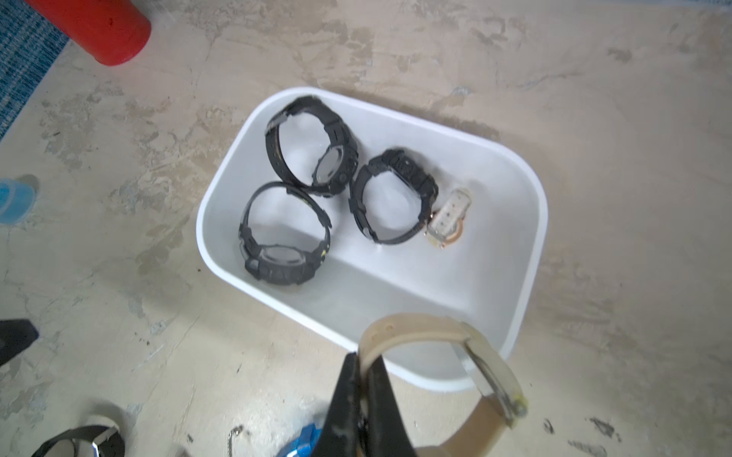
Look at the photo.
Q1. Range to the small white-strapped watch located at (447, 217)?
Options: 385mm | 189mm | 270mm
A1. 189mm

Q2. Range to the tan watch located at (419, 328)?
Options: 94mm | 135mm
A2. 94mm

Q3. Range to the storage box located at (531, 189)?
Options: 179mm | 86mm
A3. 179mm

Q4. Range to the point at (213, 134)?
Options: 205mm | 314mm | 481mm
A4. 314mm

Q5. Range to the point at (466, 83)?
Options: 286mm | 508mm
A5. 286mm

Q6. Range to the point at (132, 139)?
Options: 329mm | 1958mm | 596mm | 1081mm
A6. 329mm

